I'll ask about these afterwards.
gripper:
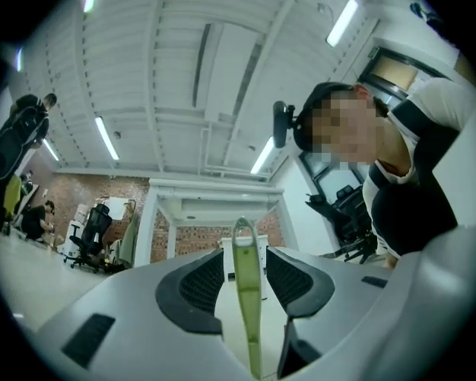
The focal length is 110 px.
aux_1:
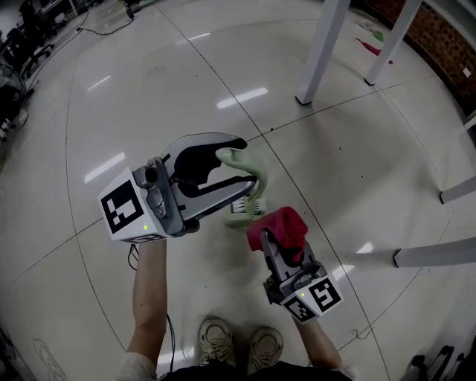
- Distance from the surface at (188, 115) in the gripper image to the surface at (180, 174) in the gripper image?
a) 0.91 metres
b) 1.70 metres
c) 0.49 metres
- b
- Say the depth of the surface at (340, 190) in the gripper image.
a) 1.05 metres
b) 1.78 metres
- b
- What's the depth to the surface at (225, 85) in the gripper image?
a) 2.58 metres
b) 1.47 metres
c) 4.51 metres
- b
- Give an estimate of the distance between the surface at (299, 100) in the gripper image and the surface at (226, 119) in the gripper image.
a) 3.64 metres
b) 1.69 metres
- b
